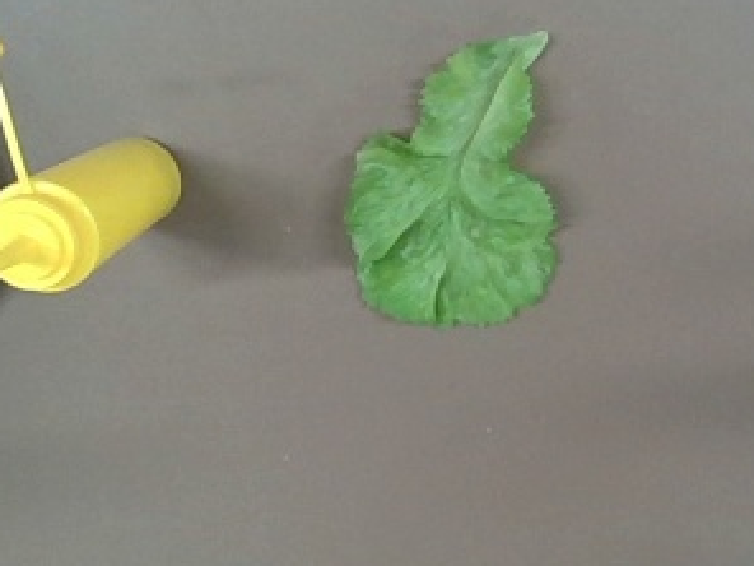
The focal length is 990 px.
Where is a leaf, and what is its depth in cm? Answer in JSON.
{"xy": [452, 230], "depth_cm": 53.8}
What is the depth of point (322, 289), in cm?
55.7
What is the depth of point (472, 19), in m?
0.516
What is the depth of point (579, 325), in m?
0.566
